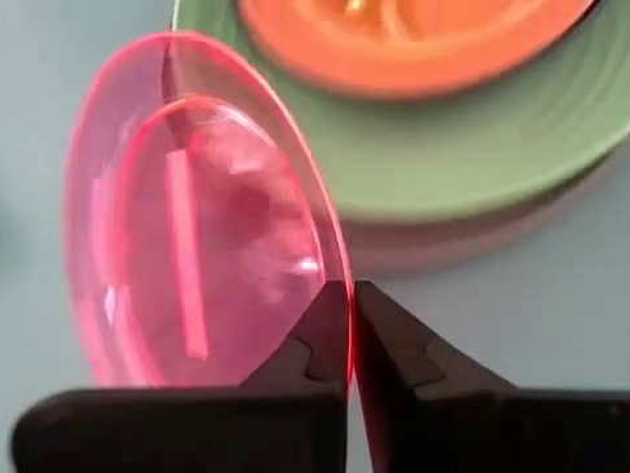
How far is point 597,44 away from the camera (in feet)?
0.66

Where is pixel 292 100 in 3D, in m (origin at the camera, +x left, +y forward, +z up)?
(0.013, 0.234, 0.075)

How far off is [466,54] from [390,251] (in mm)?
96

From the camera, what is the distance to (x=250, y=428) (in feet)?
0.12

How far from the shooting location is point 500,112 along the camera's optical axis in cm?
21.2

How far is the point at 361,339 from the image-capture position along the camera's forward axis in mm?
90

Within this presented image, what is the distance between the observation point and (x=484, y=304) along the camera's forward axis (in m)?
0.20

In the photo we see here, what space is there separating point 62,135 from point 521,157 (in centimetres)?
28.4

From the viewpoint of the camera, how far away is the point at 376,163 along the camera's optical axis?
0.21m

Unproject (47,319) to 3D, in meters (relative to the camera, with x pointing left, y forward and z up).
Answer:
(0.160, 0.251, -0.050)

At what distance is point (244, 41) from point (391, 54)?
0.09 meters

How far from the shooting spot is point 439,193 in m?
0.19

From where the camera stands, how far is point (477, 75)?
0.18m

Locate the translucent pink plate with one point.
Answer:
[194, 224]

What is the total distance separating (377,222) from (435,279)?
0.04 meters

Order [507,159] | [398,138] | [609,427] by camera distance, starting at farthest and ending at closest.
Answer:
[398,138], [507,159], [609,427]

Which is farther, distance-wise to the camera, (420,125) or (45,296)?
(45,296)

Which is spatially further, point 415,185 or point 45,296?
point 45,296
